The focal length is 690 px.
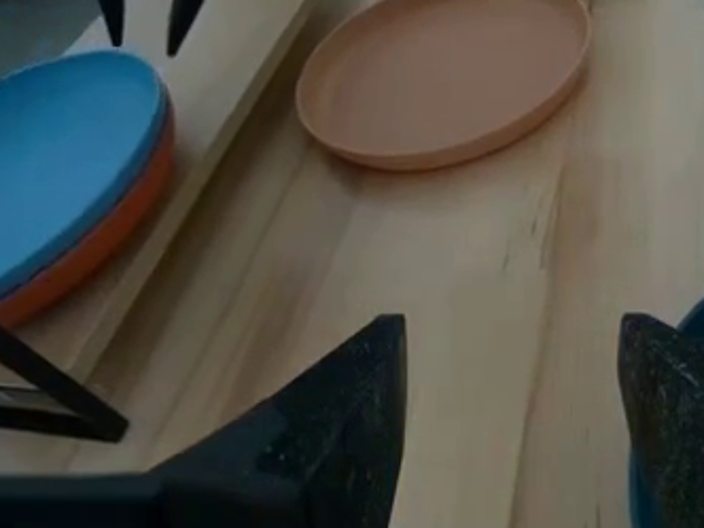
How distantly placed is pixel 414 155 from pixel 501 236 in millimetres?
71

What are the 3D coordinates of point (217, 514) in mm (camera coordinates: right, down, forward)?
(-8, 15, 43)

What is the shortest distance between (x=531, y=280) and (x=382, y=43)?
24.8cm

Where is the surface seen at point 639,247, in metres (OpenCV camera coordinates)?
(0.128, -0.007, 0.290)

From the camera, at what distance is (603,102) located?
14.23 inches

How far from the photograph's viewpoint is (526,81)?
395 mm

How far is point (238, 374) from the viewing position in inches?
12.76

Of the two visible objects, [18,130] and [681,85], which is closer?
[681,85]

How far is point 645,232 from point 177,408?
0.224 m

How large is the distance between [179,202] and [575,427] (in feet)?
0.755

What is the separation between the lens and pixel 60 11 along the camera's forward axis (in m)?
3.478

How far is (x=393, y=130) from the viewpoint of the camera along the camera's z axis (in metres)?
0.406

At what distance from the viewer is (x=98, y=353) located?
32.7 centimetres

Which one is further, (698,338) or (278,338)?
(278,338)

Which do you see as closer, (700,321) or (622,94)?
(700,321)

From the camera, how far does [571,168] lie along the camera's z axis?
336 mm

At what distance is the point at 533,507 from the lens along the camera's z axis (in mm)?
237

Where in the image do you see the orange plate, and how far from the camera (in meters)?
[54,276], 0.313 meters
